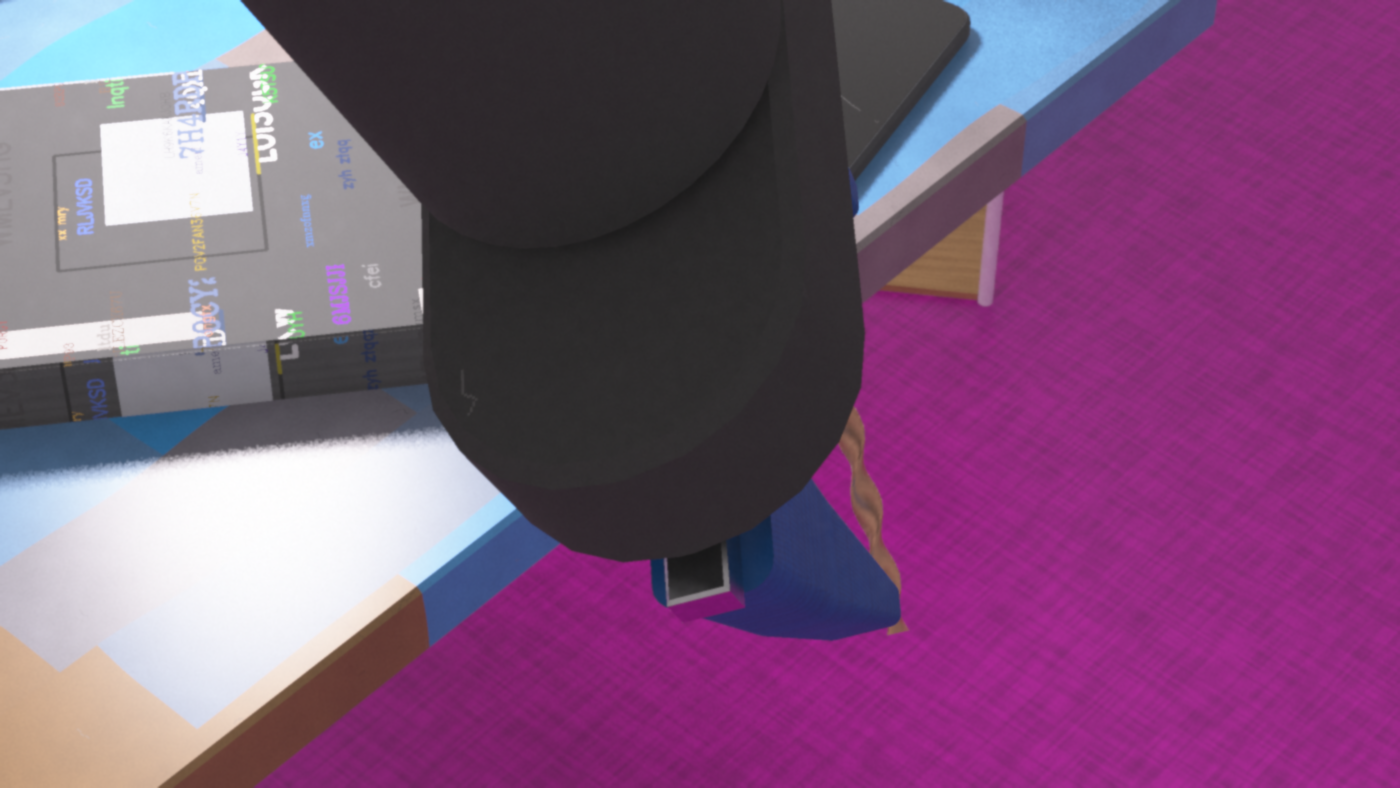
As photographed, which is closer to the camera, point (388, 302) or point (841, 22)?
point (388, 302)

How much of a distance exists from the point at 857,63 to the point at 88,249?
11.06 inches

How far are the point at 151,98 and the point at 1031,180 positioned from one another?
1533mm

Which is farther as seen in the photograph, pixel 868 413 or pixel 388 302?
pixel 868 413

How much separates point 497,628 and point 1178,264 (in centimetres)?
63.6

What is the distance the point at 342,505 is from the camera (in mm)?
988

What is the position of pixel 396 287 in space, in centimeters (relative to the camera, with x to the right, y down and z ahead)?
(-9.7, -3.4, 102.2)

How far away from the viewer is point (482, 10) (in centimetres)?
36.0

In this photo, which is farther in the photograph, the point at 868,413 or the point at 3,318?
the point at 868,413

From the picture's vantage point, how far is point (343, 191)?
1.055 metres

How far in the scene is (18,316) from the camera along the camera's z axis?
1.010m

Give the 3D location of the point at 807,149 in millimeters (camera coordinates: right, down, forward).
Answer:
(14, -31, 403)

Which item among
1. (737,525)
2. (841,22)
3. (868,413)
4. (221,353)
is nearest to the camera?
(737,525)

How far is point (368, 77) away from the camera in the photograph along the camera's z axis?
371 mm

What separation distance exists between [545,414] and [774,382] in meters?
0.029

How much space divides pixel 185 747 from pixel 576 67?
22.81 inches

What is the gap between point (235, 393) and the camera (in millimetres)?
1016

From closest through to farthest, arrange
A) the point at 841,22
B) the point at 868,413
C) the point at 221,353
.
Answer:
1. the point at 221,353
2. the point at 841,22
3. the point at 868,413

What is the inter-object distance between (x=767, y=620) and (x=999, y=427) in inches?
76.34

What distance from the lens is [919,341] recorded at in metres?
2.418

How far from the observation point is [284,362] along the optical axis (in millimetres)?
1010

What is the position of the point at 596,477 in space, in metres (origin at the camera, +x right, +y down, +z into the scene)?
(-0.012, 0.010, 0.386)

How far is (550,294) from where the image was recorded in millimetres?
400
